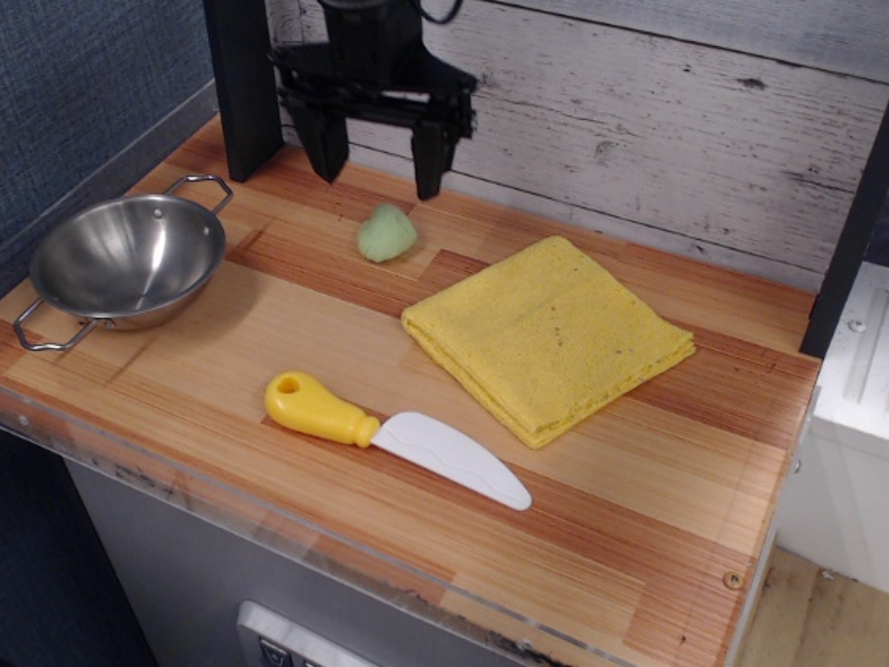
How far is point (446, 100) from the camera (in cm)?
44.7
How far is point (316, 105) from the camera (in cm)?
46.3
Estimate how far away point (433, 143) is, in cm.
44.9
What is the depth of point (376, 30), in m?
0.414
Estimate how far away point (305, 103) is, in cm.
46.0
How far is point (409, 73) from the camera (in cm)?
44.3
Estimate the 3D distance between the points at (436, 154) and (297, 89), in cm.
7.5
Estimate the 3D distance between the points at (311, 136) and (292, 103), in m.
0.020
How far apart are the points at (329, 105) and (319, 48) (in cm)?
2.7
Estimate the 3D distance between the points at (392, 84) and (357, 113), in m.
0.032
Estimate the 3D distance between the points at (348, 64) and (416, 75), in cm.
3.2
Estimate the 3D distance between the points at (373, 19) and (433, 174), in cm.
8.4
